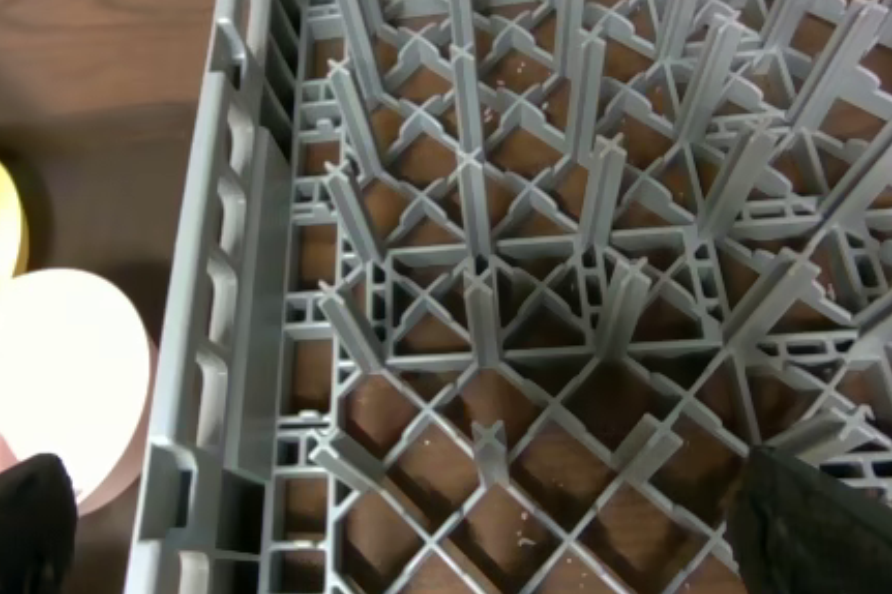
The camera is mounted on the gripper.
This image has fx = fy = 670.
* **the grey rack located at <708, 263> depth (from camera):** 12.0 inches
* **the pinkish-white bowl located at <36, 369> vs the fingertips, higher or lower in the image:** higher
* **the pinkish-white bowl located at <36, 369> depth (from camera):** 13.1 inches
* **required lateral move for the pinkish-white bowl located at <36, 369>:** left
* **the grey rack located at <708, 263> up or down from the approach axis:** down
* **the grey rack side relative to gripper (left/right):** right
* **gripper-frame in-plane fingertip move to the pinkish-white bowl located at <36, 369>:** left 7.0 inches, then down 4.5 inches
